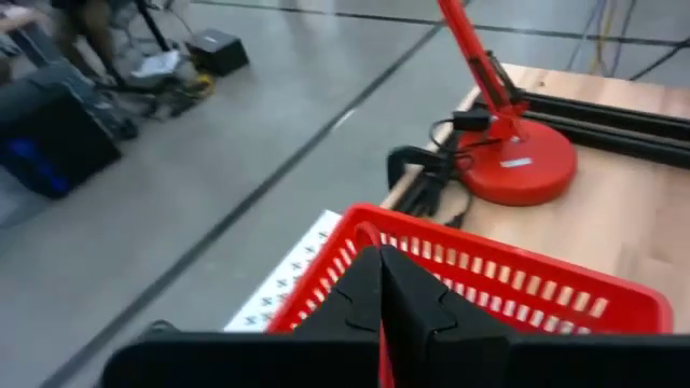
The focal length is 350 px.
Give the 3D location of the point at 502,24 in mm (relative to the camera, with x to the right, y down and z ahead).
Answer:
(1196, -1337, 2672)

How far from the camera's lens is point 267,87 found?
2.618 metres

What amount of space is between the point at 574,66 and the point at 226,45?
250.4 centimetres

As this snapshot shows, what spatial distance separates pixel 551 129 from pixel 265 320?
433 millimetres

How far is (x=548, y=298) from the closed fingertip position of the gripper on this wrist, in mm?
114

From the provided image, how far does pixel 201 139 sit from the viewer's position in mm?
2297

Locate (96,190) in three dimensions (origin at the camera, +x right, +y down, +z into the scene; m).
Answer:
(-1.542, -0.044, 2.120)

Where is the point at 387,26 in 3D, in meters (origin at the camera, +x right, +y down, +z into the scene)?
(0.341, -1.473, 2.995)

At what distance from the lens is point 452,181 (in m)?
0.466

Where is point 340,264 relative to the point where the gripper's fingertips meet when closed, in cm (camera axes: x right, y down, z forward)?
(-1.5, 2.0, 9.6)

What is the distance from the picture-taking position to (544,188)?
0.407 metres

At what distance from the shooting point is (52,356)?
1.376m

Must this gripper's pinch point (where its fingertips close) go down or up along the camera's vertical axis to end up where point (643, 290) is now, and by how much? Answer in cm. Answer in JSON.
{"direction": "down", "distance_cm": 2.0}

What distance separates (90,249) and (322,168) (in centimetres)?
126.2

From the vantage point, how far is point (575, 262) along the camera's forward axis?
361 mm

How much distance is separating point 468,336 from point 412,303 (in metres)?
0.015

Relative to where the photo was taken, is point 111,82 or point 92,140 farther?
point 111,82

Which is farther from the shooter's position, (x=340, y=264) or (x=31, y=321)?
(x=31, y=321)

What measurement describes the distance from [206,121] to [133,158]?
532 mm

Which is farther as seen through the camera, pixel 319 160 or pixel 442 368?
pixel 319 160

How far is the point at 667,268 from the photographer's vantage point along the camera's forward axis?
1.114 feet

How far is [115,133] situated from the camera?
7.916ft

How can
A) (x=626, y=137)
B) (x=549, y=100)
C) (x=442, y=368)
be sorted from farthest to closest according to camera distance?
(x=549, y=100)
(x=626, y=137)
(x=442, y=368)

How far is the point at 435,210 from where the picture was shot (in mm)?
430

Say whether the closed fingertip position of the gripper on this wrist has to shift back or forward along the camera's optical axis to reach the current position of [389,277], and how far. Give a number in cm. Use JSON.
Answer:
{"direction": "back", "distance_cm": 2.6}

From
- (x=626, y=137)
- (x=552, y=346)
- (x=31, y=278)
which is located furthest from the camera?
(x=31, y=278)

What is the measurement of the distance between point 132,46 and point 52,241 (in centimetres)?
212.0
